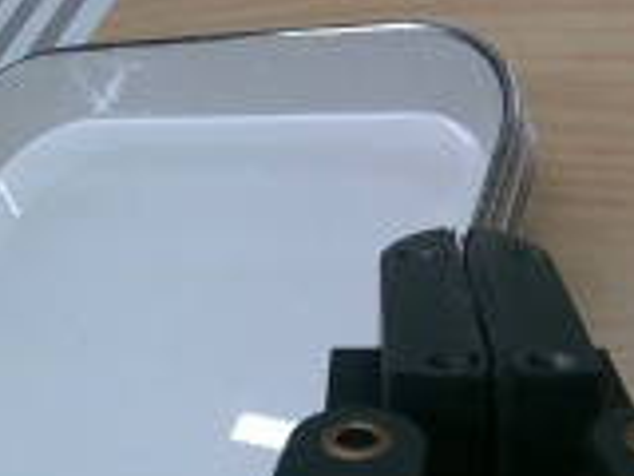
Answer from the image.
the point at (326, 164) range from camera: 19.1 centimeters.
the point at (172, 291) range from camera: 19.0 centimeters.
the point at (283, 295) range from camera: 17.5 centimeters.
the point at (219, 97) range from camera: 21.2 centimeters.
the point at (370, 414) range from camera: 7.3 centimeters.
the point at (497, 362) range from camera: 7.8 centimeters.
